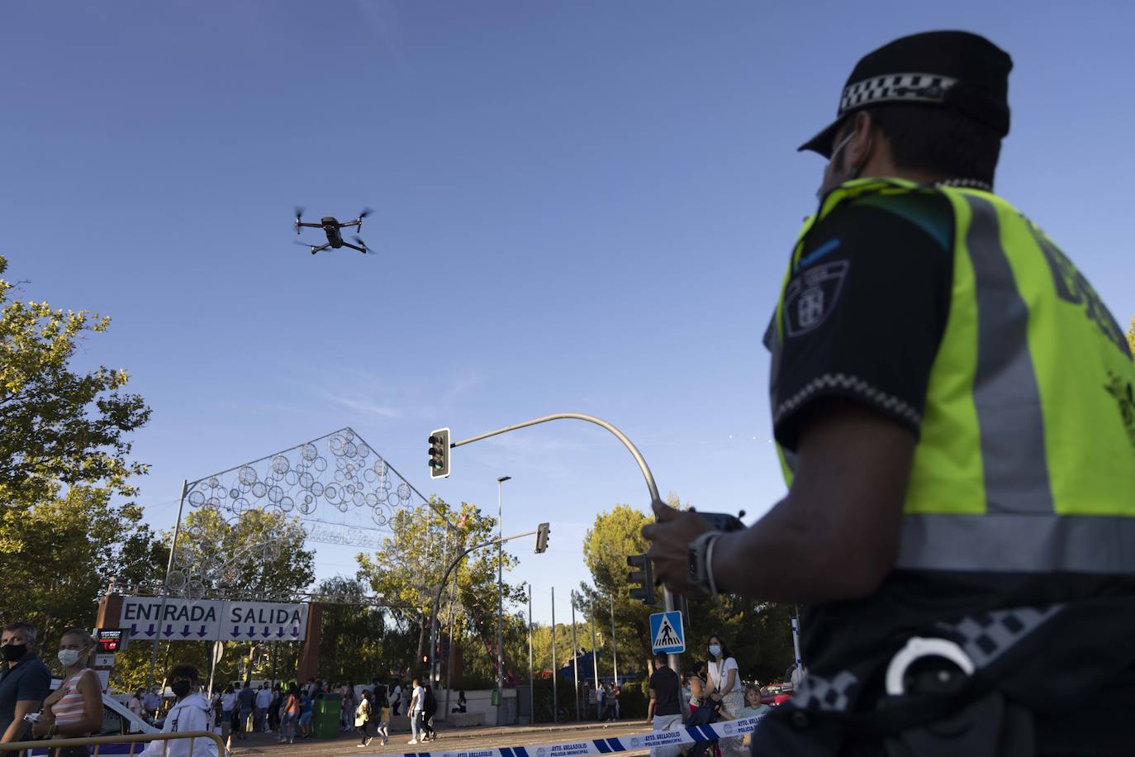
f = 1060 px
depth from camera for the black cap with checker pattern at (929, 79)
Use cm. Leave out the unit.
127.7

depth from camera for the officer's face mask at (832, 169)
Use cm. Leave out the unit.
132.6

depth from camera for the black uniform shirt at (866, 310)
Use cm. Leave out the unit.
119.7

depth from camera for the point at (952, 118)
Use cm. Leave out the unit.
128.1

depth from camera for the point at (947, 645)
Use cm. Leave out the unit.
116.6

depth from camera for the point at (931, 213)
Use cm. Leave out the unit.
121.9

